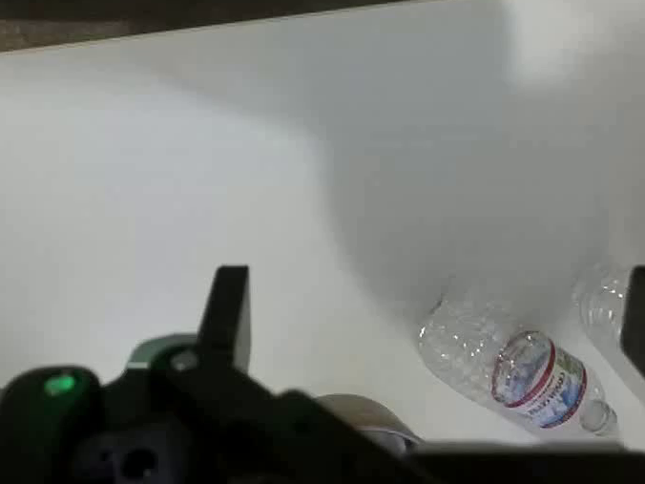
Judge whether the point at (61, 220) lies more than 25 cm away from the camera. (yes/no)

yes

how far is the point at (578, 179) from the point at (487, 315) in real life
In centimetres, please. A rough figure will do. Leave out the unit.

13

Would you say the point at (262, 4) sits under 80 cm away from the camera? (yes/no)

no

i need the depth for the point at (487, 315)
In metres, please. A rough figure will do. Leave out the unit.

0.54

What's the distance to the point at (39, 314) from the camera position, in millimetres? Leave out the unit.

496

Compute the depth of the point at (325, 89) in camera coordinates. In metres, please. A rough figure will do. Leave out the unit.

0.49

